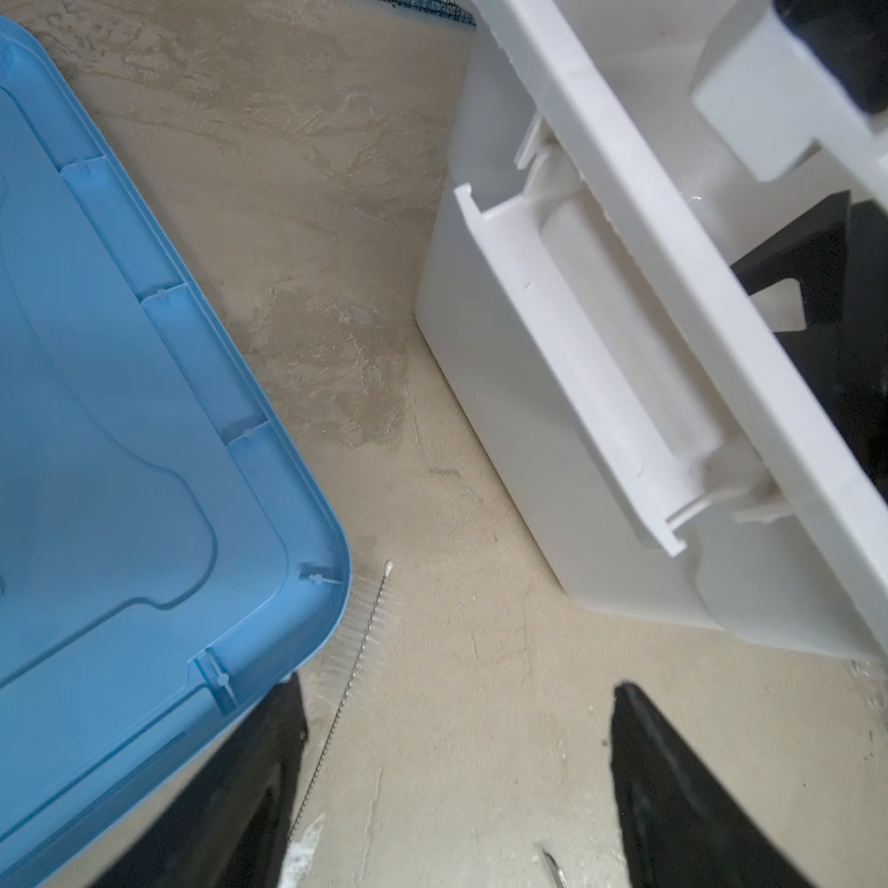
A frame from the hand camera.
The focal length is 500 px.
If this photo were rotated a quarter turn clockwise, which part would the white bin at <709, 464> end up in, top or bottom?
Bottom.

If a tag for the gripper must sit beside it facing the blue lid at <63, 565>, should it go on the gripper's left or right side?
Left.

